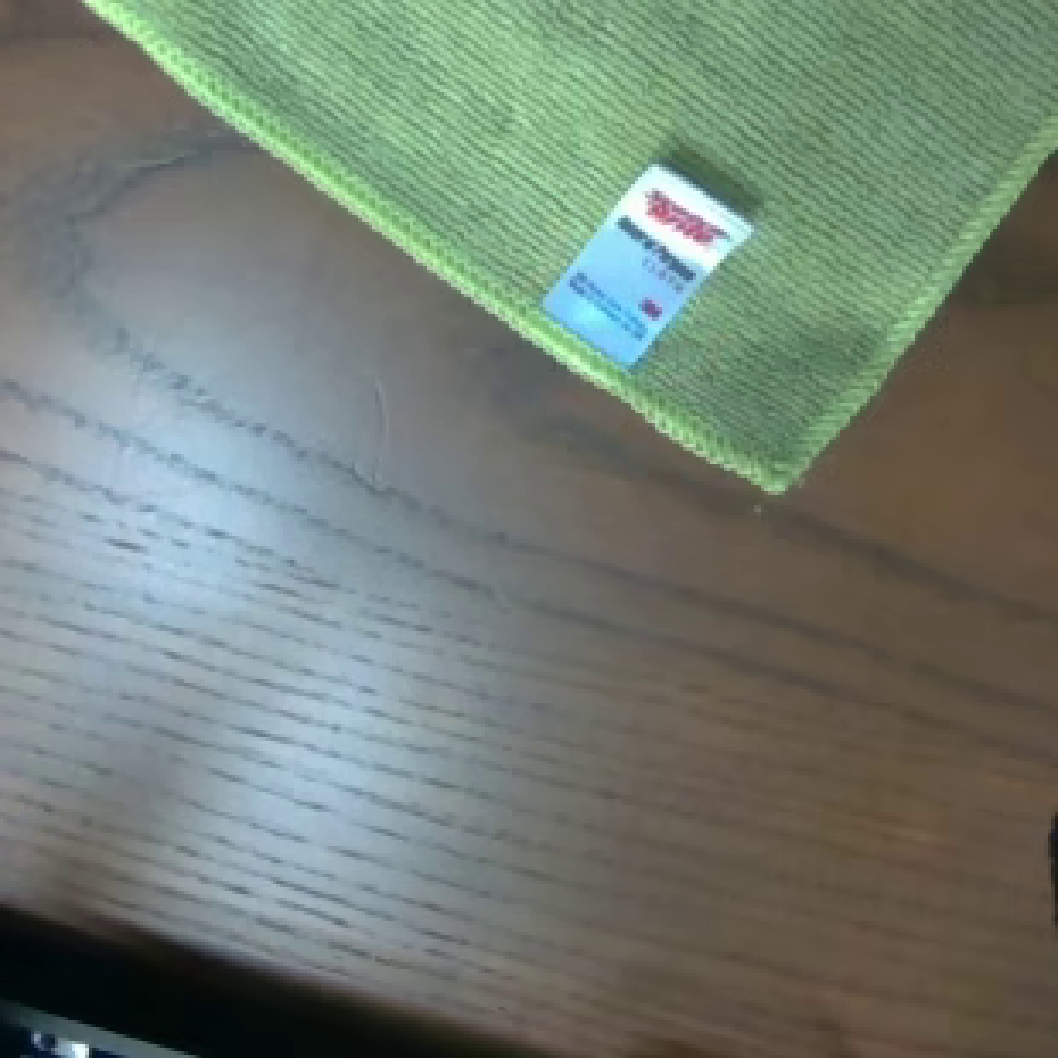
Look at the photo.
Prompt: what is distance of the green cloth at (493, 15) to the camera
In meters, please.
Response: around 0.199 meters

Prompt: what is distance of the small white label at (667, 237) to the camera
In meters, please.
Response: around 0.204 meters

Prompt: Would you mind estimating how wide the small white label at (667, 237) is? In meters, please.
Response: around 0.020 meters

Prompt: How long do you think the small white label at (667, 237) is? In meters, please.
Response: around 0.034 meters

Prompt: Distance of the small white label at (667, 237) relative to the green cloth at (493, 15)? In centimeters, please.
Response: around 5.1 centimeters

